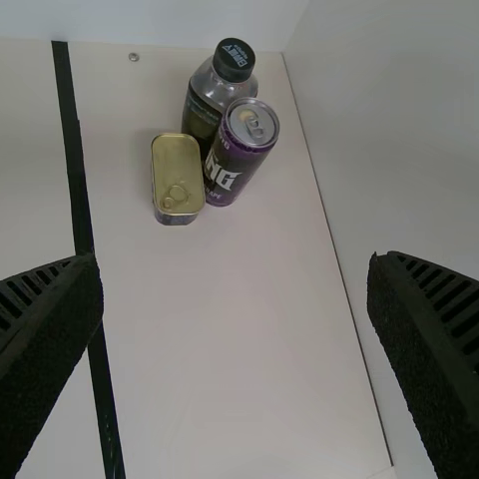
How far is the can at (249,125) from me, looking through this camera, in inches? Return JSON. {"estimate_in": 14.7}
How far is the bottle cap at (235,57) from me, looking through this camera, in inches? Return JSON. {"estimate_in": 14.7}
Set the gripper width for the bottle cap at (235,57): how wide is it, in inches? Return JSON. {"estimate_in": 1.5}
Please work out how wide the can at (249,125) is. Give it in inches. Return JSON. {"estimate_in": 2.0}
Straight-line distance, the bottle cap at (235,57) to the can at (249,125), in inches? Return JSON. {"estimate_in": 2.6}
